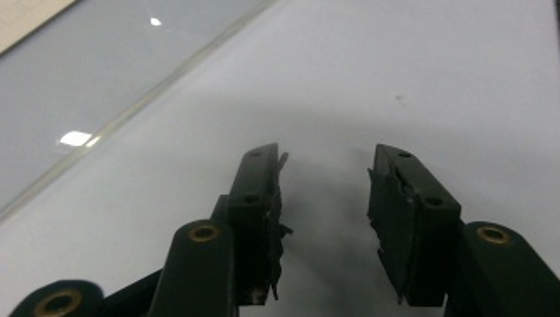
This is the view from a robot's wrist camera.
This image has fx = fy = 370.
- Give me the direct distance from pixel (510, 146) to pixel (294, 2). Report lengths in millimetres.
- around 111 mm
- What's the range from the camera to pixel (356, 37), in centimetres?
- around 16.0 cm
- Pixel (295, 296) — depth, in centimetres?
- around 11.5 cm
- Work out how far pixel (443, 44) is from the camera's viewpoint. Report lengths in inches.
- around 6.1 in
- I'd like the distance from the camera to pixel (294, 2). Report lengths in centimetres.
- around 17.0 cm
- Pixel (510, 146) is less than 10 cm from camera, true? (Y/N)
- N
